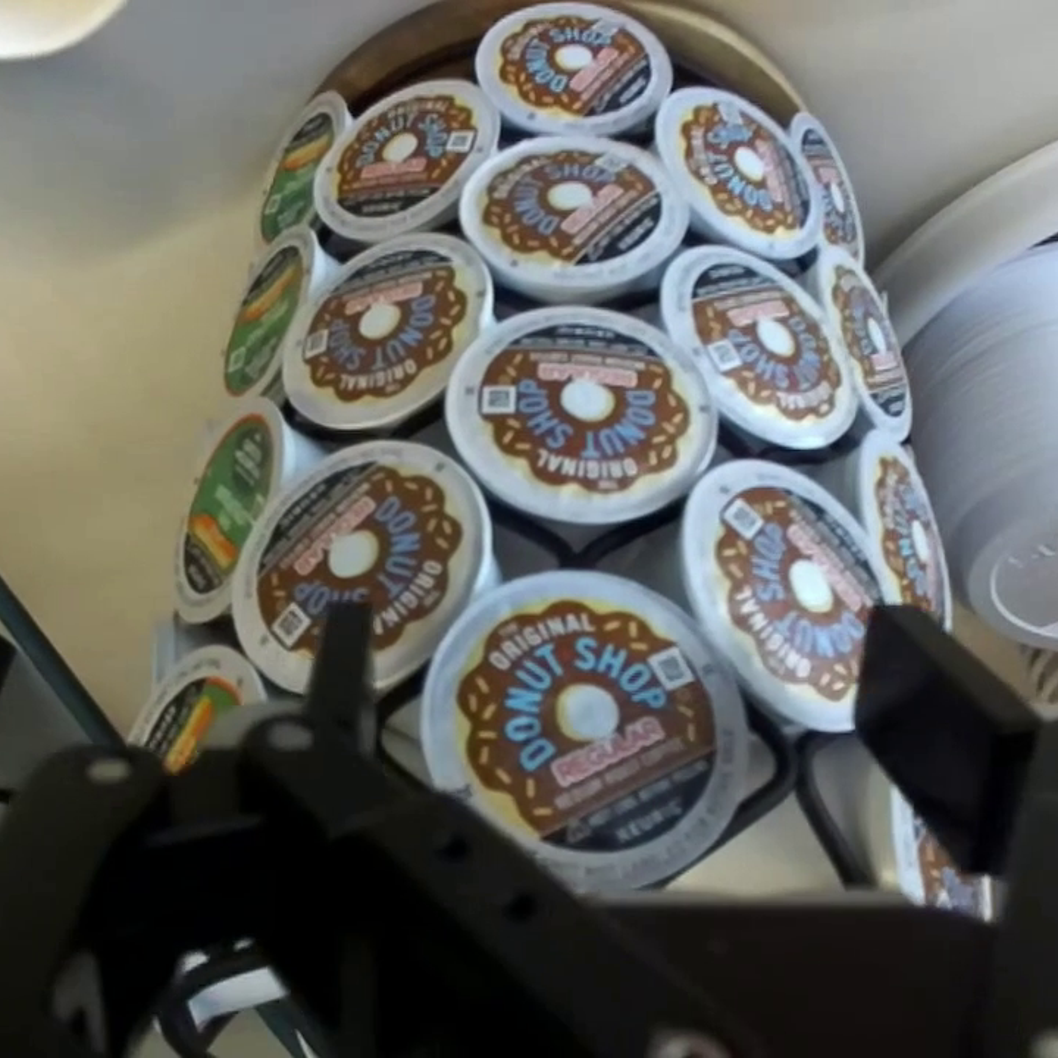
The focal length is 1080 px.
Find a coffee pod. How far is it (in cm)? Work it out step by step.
Pixel: (581, 700)
Endpoints: (456, 623), (727, 822)
Size in pixels = sqrt((727 - 456)^2 + (822 - 623)^2) = 336 px
Real size: about 5.1 cm
Depth = focal length * real size / size in pixels = 1080 * 5.1 / 336 = 16.4 cm
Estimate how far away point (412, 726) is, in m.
0.17
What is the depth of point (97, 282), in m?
0.41
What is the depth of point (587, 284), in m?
0.23
